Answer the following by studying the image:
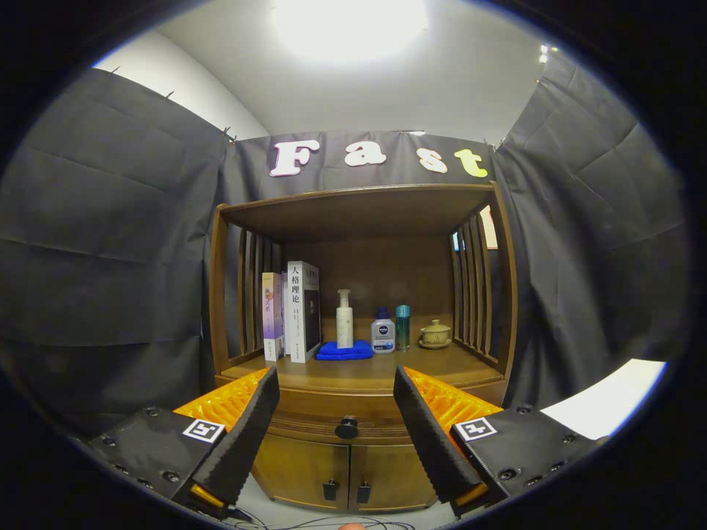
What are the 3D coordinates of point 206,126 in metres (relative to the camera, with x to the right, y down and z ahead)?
(-0.925, -1.049, 1.088)

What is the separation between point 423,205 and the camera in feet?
1.52

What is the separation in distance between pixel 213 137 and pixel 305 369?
1.61 meters

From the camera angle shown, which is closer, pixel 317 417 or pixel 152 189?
pixel 317 417

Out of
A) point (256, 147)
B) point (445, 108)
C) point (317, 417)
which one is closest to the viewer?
point (317, 417)

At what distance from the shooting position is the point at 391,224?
58.3 centimetres

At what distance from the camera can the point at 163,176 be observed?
79.4cm

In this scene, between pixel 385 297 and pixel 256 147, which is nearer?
pixel 385 297

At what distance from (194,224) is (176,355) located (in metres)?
0.67

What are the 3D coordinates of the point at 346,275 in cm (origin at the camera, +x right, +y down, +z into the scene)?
(-2.1, 3.6, 71.7)

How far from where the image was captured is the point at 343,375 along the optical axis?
16.64 inches

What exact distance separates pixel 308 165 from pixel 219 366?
50.86 inches

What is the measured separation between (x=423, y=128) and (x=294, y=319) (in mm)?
2364

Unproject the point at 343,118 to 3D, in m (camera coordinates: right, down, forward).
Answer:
(-0.078, -1.782, 2.109)

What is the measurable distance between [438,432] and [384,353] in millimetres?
532

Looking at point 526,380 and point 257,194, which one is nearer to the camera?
point 526,380

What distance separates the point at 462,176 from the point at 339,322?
1.33 meters

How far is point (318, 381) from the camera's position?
387 mm

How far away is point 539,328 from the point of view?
0.85 meters

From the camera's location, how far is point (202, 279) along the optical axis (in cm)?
90.3

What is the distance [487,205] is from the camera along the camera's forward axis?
42.4 cm

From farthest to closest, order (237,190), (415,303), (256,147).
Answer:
(256,147) → (237,190) → (415,303)

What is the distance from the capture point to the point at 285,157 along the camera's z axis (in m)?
1.30
